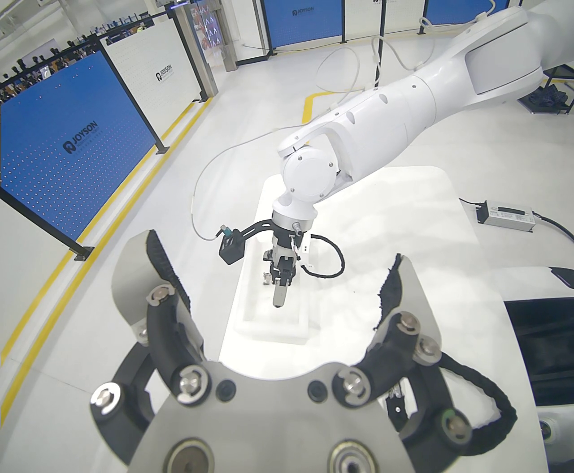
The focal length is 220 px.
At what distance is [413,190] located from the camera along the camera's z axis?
0.639 metres

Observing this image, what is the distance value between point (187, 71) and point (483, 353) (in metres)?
4.060

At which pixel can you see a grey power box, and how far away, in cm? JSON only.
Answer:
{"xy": [506, 216], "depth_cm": 112.0}

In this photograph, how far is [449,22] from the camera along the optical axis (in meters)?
3.293

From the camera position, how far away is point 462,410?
1.091 feet

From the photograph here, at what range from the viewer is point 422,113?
11.09 inches

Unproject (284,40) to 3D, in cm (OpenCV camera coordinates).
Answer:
(19.1, -394.4, 404.7)

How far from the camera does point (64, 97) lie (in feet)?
4.970

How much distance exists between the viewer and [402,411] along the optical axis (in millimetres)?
334

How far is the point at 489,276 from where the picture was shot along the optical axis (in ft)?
1.484

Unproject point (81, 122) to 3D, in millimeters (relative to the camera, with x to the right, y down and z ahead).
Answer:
(-1606, -981, 1666)

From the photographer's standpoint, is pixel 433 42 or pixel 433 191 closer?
pixel 433 191

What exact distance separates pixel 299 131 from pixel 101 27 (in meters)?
5.189

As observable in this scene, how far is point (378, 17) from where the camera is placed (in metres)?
3.564

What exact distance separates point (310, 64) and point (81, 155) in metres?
3.572

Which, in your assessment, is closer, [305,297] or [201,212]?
[305,297]

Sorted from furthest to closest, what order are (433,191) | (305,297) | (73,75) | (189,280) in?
1. (73,75)
2. (189,280)
3. (433,191)
4. (305,297)

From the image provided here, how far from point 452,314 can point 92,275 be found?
2.094m
